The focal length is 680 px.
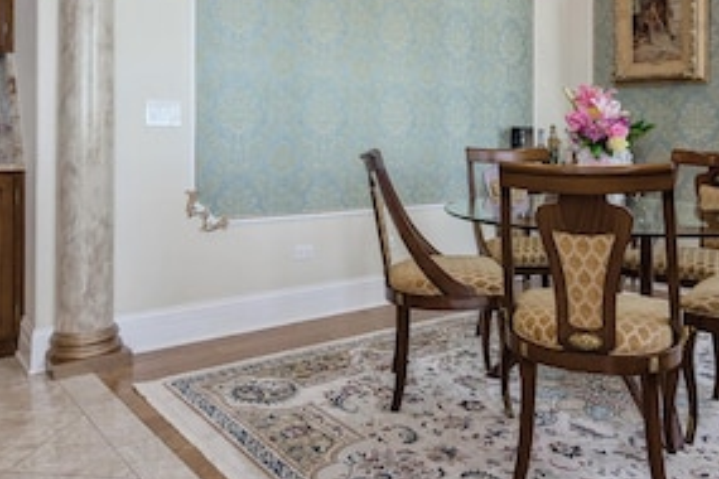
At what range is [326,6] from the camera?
13.4 feet

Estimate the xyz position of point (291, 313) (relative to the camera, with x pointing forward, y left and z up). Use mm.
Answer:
(4188, 395, -411)

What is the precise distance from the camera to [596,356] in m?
2.10

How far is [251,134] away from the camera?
392 centimetres

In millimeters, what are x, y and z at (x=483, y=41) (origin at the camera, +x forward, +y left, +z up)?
(4867, -920, 1477)

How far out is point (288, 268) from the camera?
419 centimetres

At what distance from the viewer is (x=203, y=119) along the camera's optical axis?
373 centimetres

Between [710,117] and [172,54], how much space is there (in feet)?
11.7

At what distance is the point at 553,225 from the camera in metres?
2.04

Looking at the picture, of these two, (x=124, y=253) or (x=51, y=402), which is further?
(x=124, y=253)

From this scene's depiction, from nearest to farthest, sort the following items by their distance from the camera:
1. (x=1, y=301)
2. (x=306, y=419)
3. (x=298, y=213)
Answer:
(x=306, y=419), (x=1, y=301), (x=298, y=213)

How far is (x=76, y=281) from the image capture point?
10.8 feet

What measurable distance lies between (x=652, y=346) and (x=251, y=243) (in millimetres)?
2468

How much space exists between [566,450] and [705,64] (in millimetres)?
3238

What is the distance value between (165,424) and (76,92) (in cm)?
155

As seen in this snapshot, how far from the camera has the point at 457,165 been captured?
489cm

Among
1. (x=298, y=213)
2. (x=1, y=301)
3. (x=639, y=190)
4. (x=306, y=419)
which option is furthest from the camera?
(x=298, y=213)

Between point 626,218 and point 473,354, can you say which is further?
point 473,354

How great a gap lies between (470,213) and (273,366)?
1.21 m

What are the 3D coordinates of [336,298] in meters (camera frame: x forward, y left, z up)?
(4.37, 0.13, -0.34)

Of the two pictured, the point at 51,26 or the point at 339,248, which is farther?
the point at 339,248

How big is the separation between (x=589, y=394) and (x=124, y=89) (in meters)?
2.62

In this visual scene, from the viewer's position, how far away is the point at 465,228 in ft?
16.7
